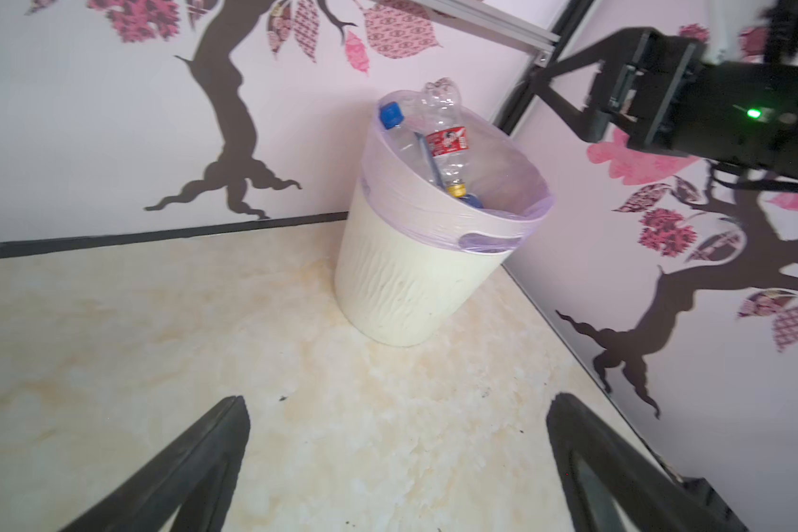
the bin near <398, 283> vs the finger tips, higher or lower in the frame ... higher
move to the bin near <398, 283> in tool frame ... right 7 millimeters, down 166 millimeters, forward 302 millimeters
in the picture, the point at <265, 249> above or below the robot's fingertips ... above
